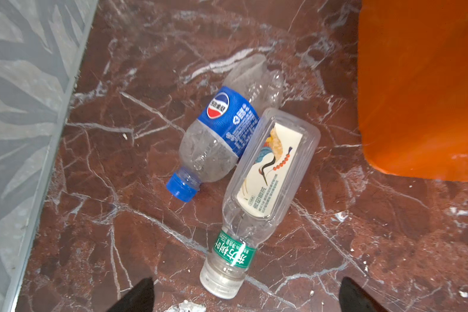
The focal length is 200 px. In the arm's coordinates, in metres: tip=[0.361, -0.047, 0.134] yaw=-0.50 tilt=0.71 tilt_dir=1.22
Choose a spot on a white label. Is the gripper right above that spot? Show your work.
White label: pixel (259, 190)
Going straight down, the gripper lands at: (258, 256)
Gap right in the image ≈ 0.006 m
Gap up in the image ≈ 0.057 m
Image right, in the arm's axes = (cos(yaw), sin(yaw)) = (cos(-0.50), sin(-0.50)) = (0.878, -0.479)
Image up, in the arm's axes = (-sin(yaw), cos(yaw)) = (0.479, 0.878)
Move = gap right · image right + gap up · image up = 0.006 · (0.878, -0.479) + 0.057 · (0.479, 0.878) = (0.033, 0.047) m
Target = tip + move = (0.361, -0.047) + (0.033, 0.047) = (0.394, 0.000) m
Length of the move = √(0.033² + 0.047²) = 0.057 m
Lined up (within 0.02 m)? 0.057 ≥ 0.02, so no
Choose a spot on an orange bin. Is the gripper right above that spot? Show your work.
Orange bin: pixel (445, 54)
Going straight down, the gripper lands at: (258, 256)
Gap right in the image ≈ 0.108 m
Gap up in the image ≈ 0.110 m
Image right, in the arm's axes = (cos(yaw), sin(yaw)) = (cos(-0.50), sin(-0.50)) = (0.878, -0.479)
Image up, in the arm's axes = (-sin(yaw), cos(yaw)) = (0.479, 0.878)
Move = gap right · image right + gap up · image up = 0.108 · (0.878, -0.479) + 0.110 · (0.479, 0.878) = (0.148, 0.045) m
Target = tip + move = (0.361, -0.047) + (0.148, 0.045) = (0.509, -0.002) m
Length of the move = √(0.148² + 0.045²) = 0.155 m
Lined up (within 0.02 m)? 0.155 ≥ 0.02, so no
